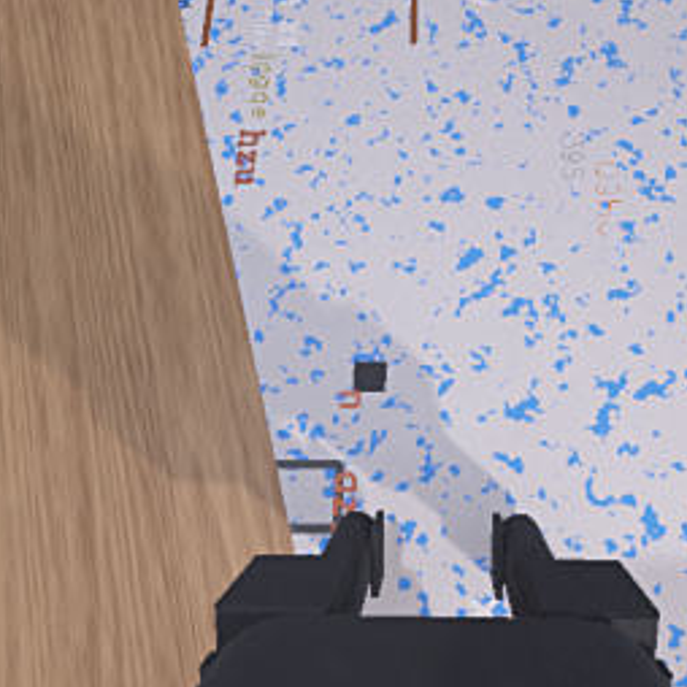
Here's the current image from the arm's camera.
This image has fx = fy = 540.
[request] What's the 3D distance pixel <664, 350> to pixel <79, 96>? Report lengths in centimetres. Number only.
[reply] 25.2
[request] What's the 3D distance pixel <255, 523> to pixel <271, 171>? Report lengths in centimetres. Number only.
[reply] 13.5
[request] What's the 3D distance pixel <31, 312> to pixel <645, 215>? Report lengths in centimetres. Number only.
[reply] 22.9
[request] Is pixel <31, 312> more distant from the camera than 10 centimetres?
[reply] yes
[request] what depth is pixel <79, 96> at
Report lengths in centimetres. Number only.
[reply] 26.4
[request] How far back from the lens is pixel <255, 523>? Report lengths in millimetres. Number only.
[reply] 178
